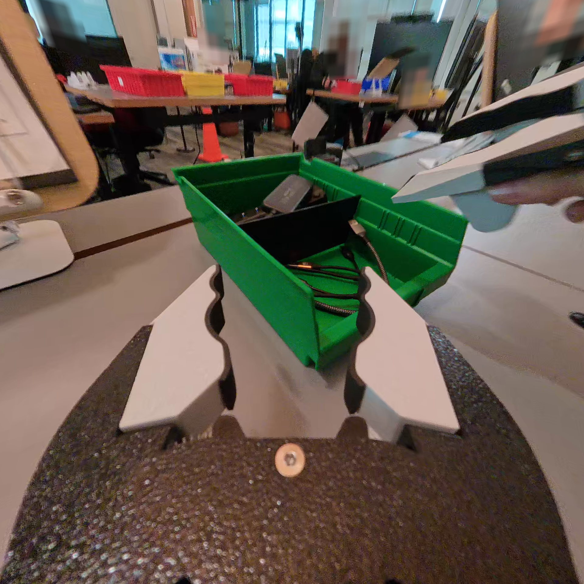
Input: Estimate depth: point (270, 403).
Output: 0.201 m
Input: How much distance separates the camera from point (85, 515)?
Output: 0.046 m
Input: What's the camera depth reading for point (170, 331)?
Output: 0.087 m
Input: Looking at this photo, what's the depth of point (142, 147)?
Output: 1.816 m
